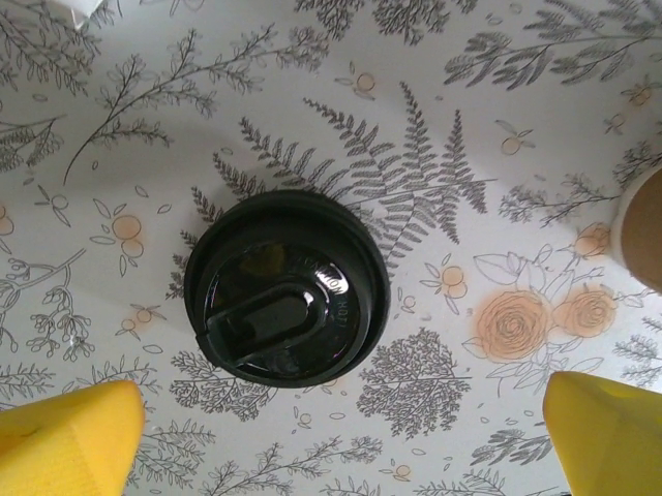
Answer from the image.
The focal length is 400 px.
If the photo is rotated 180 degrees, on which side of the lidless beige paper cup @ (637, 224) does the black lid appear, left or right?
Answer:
right
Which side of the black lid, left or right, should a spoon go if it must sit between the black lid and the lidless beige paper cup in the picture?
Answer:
right
